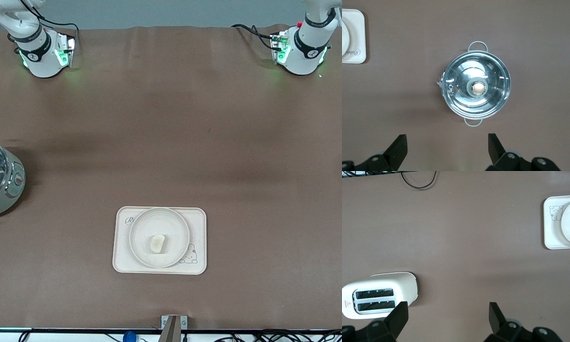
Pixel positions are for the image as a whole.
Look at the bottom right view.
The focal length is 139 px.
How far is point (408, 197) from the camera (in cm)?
59.6
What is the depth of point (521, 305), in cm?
61.0
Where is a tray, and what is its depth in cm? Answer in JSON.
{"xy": [552, 228], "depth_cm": 58.3}
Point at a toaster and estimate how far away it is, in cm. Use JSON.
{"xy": [381, 294], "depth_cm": 49.3}
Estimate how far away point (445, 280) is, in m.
0.612
